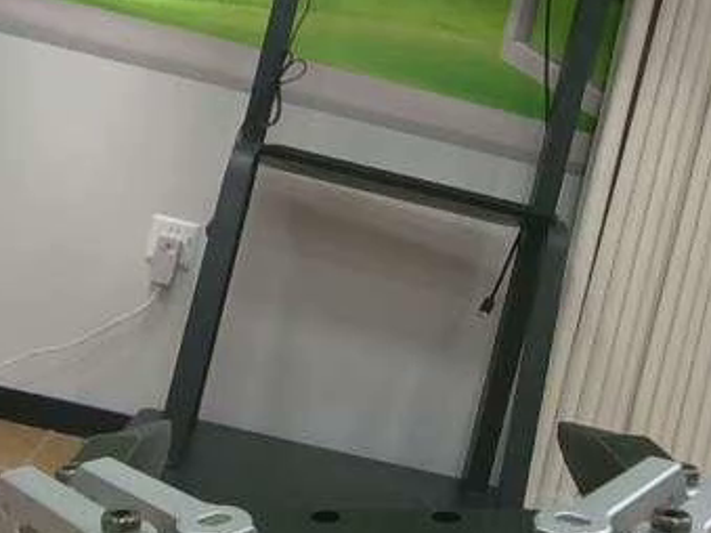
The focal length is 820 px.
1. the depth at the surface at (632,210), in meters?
About 1.426 meters from the camera.
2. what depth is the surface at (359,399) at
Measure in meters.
It's about 1.538 meters away.
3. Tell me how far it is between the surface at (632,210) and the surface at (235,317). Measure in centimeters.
About 72.3 centimeters apart.
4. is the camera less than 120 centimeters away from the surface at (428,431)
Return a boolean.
False
